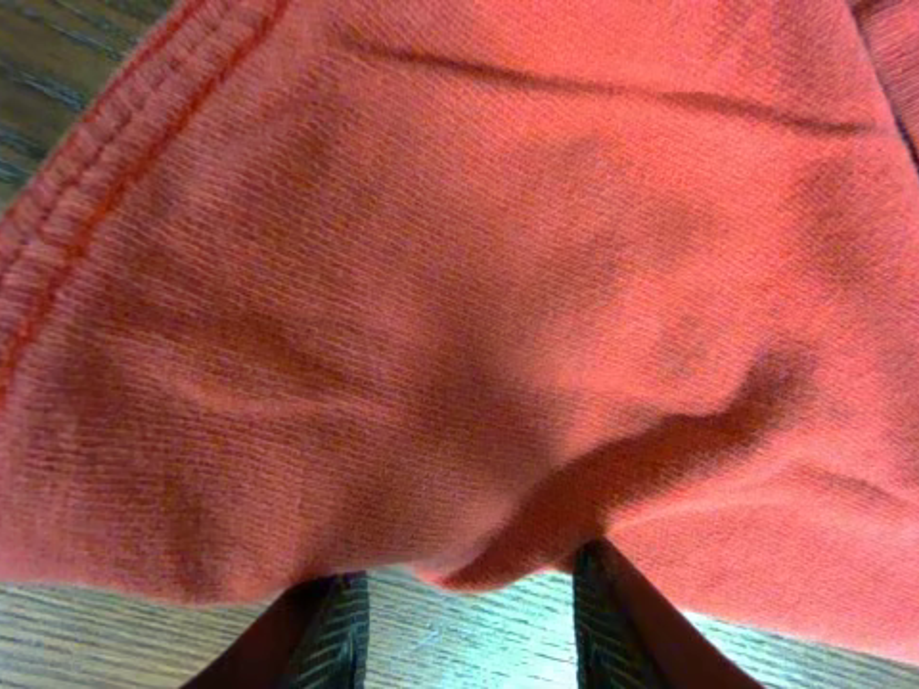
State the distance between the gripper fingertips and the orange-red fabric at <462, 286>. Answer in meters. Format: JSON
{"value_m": 0.043}
